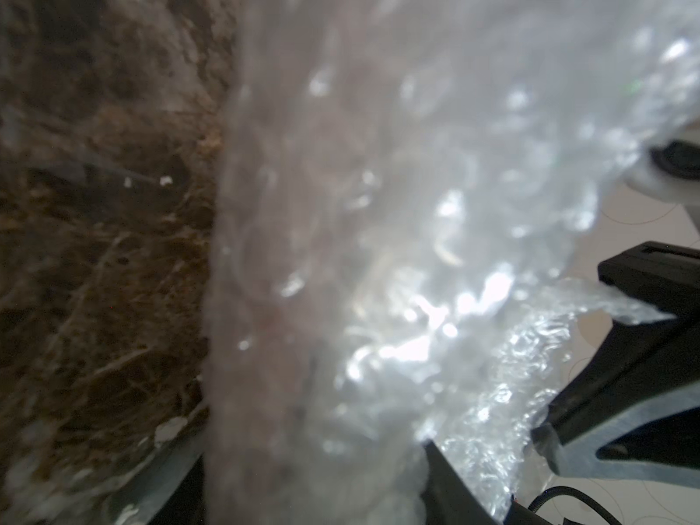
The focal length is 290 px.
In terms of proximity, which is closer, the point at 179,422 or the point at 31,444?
the point at 31,444

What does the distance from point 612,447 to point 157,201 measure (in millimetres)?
181

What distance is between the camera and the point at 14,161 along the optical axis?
0.177 ft

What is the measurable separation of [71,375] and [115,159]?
0.051m

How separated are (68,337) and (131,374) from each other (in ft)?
0.059

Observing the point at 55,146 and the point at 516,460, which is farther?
the point at 516,460

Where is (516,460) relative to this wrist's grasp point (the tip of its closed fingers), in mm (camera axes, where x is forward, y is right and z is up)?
(17, 68, -15)

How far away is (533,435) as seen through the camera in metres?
0.123

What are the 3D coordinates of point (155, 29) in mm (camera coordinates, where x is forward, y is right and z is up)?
(71, -51, 57)

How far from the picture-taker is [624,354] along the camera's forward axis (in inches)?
4.95

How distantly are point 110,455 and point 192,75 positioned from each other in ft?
0.332

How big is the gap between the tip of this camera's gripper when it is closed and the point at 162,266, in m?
0.067

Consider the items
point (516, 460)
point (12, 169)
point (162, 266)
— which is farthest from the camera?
point (516, 460)

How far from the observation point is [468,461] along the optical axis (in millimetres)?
75

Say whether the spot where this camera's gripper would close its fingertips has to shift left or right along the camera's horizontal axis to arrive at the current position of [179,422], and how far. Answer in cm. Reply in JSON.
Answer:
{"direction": "left", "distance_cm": 4.3}

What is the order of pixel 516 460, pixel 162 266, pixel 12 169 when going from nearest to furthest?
pixel 12 169 → pixel 162 266 → pixel 516 460

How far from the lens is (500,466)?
0.106m

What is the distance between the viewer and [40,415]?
0.200ft

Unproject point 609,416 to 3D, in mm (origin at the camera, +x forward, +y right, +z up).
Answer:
(117, 92, -52)

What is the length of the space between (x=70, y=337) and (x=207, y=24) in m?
0.087

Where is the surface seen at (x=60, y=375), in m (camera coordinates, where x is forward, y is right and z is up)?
(0.063, -0.070, -0.025)

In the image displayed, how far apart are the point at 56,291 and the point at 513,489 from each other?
15.9cm

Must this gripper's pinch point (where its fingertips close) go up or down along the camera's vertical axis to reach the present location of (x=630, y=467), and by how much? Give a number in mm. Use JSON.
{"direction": "down", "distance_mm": 21}

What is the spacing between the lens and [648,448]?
0.126m

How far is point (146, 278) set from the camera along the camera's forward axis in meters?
0.075

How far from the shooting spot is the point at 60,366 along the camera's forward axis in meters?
0.063
